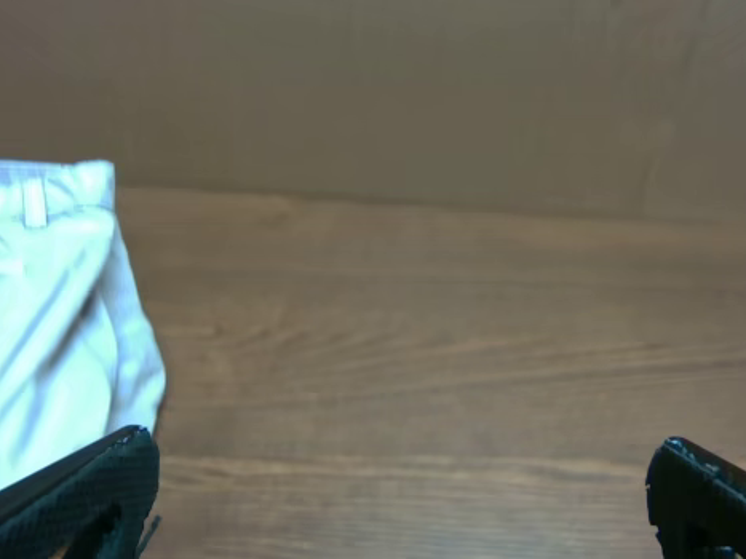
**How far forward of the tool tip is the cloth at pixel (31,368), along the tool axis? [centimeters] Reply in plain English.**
13.3 cm along the approach axis.

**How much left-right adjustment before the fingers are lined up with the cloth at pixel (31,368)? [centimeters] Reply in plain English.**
About 18.3 cm left, I think.

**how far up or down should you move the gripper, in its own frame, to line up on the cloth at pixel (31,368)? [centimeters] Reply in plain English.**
You'd move 7.9 cm down.

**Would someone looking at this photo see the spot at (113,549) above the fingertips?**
No.

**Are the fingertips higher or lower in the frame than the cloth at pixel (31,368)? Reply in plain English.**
In the frame, the fingertips appear lower than the cloth at pixel (31,368).

